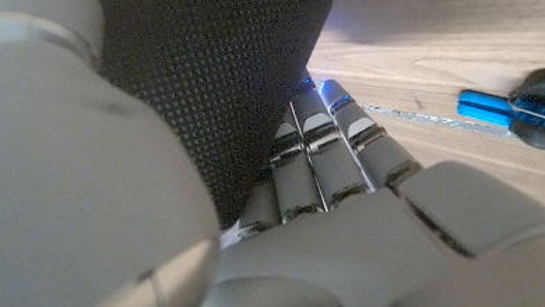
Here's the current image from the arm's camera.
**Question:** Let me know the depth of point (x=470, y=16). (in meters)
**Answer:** Along the camera's viewing axis, point (x=470, y=16) is 0.132 m out.

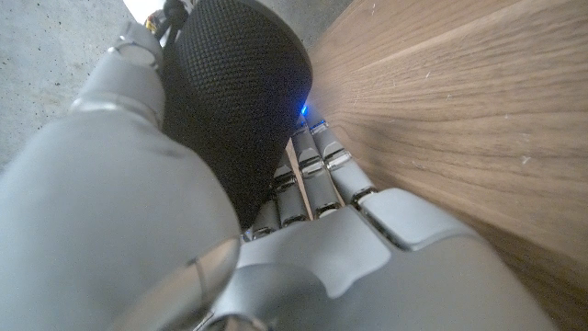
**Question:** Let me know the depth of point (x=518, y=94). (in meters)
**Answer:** Along the camera's viewing axis, point (x=518, y=94) is 0.111 m out.

